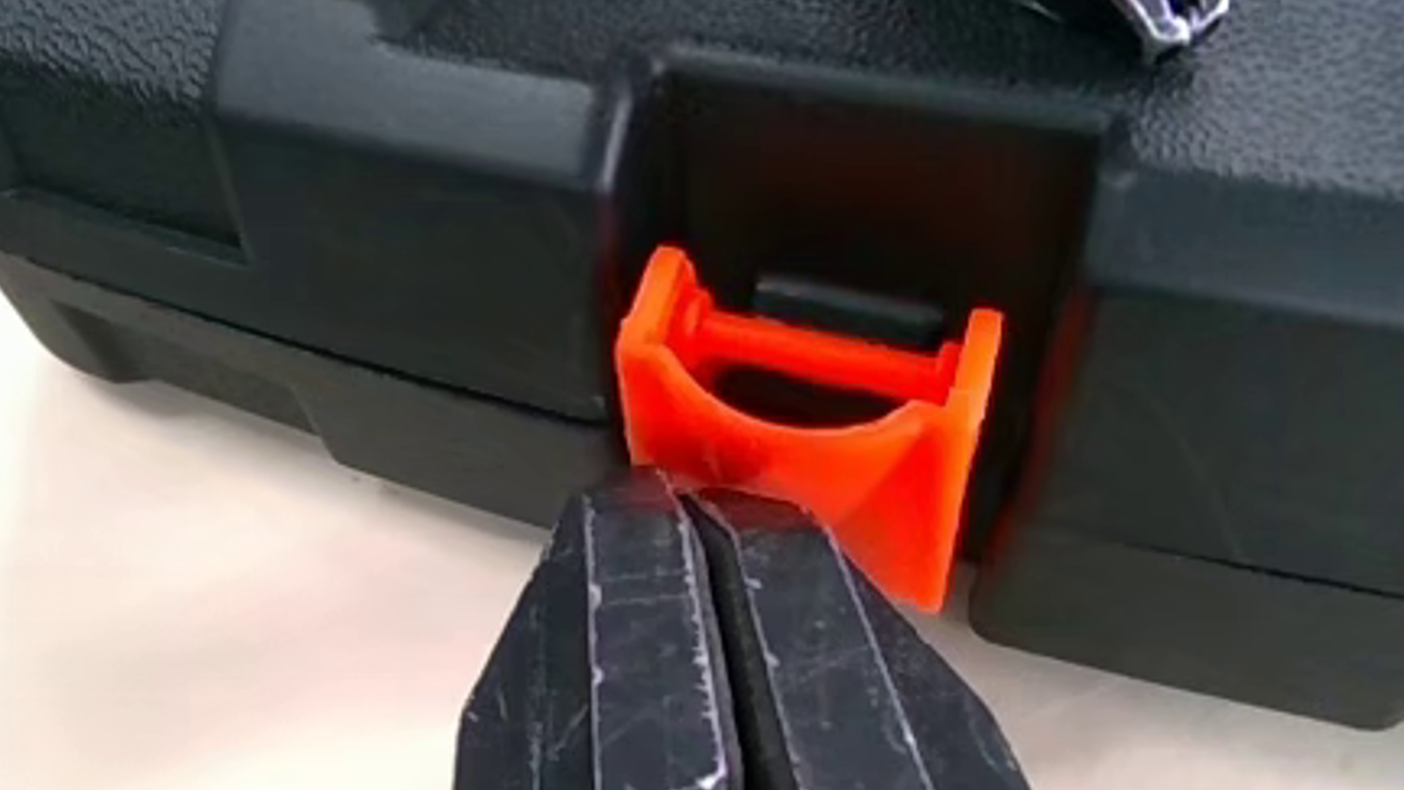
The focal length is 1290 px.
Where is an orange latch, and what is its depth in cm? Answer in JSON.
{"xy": [882, 479], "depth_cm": 10.5}
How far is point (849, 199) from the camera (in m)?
0.11
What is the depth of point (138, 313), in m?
0.14
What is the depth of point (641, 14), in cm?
10.9
